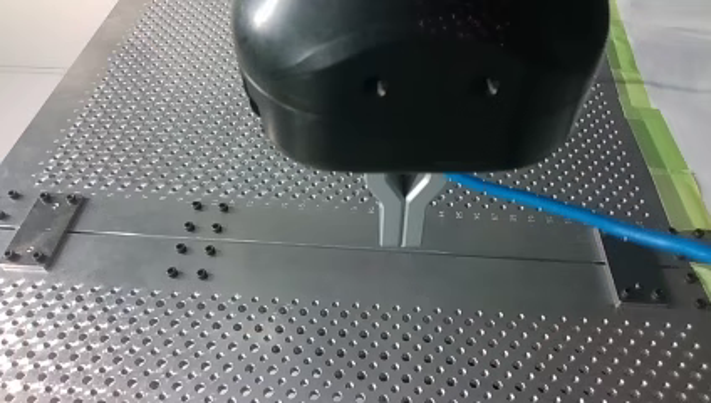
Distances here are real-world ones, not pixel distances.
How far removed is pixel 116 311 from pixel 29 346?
78 mm

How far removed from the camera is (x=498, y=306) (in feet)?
1.639

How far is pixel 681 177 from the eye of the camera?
2.017ft

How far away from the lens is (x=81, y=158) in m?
0.624

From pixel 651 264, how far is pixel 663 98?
31.1 centimetres

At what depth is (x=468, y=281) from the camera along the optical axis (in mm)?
518

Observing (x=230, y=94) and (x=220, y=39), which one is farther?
(x=220, y=39)

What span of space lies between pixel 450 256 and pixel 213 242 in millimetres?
252

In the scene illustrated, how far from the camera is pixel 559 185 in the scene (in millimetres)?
604

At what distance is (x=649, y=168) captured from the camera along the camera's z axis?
0.623 metres

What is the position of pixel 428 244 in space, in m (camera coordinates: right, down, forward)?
(0.072, 0.029, 0.548)

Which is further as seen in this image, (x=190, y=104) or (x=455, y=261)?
(x=190, y=104)

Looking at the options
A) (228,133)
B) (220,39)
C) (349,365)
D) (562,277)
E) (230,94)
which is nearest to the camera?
(349,365)

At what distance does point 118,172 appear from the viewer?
61.1 centimetres

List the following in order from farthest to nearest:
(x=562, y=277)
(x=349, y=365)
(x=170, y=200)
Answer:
(x=170, y=200)
(x=562, y=277)
(x=349, y=365)

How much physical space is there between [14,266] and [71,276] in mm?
60

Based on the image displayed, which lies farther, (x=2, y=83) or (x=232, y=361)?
(x=2, y=83)

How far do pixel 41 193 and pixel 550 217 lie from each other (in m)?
0.577

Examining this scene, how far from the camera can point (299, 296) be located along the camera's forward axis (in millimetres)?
504

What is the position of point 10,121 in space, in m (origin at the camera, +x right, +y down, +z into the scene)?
(-0.513, -0.140, 0.746)

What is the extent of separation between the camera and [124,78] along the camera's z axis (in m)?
0.729

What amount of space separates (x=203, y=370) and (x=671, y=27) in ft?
2.915

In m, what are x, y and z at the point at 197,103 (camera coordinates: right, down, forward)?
(-0.224, -0.155, 0.695)
